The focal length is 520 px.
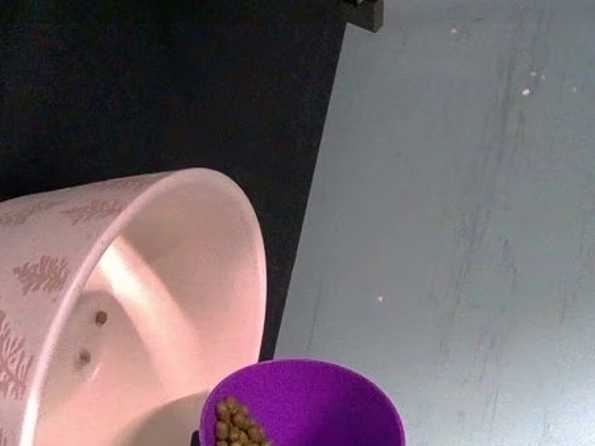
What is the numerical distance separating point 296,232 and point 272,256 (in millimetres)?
56

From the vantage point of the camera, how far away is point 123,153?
0.790 feet

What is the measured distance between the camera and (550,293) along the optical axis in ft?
2.26

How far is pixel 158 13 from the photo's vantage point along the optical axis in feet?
0.82

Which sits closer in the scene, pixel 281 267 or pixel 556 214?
pixel 281 267

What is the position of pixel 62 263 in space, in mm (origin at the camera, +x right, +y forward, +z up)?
(-56, 120, -10)

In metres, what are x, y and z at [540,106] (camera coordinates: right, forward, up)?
(0.328, 0.738, 0.157)

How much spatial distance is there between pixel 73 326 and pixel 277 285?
26.2cm

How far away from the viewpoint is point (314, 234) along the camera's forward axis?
0.79m

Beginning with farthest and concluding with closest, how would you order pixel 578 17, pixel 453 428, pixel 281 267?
pixel 578 17 → pixel 453 428 → pixel 281 267

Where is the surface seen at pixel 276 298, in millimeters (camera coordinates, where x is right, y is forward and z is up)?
(-19, 457, -67)

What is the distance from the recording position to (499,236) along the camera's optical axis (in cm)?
72.0

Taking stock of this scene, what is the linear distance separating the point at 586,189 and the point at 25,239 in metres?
0.72

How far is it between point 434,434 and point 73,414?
1.958ft

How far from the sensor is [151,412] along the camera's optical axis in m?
0.22

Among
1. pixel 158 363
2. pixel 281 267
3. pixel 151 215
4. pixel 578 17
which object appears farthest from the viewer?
pixel 578 17

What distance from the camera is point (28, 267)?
0.412 feet

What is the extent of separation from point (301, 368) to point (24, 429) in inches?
3.14

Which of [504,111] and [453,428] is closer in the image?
[453,428]

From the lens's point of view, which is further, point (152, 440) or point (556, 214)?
point (556, 214)

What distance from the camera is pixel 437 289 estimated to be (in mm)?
729

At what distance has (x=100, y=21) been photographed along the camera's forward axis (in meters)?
0.21

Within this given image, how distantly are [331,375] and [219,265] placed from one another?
3.25 inches
